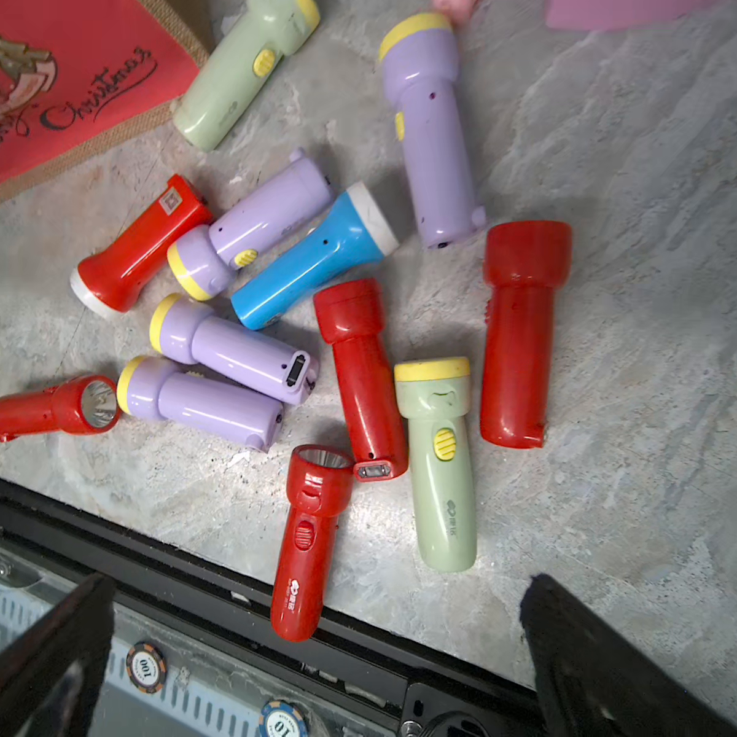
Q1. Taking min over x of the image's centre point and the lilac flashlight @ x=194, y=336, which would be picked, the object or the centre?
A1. the object

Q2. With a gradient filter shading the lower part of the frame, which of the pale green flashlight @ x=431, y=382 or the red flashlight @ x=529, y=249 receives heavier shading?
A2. the pale green flashlight

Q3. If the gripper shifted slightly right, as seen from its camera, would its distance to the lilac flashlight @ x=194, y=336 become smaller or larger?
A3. larger

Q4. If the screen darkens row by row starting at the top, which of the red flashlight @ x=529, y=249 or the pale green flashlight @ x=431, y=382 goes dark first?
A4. the red flashlight

